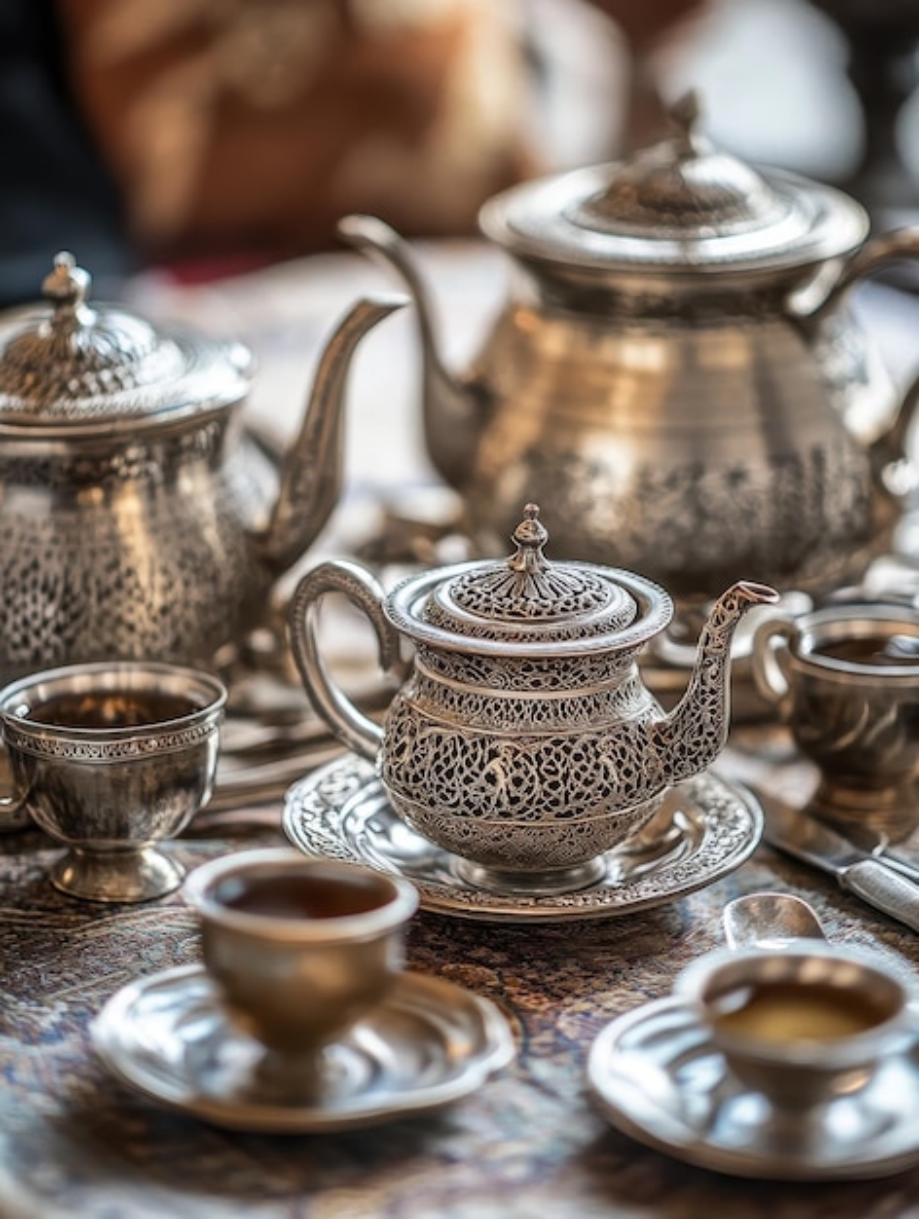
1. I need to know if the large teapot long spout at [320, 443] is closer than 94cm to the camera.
no
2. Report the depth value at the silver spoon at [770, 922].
Approximately 102.0cm.
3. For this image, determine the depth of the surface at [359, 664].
Roughly 125.5cm from the viewpoint.
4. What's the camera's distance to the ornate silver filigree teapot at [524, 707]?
The camera is 99.9cm from the ornate silver filigree teapot at [524, 707].
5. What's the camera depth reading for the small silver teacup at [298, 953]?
Around 88.2cm.
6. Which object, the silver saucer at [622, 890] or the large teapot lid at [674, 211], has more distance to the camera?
It would be the large teapot lid.
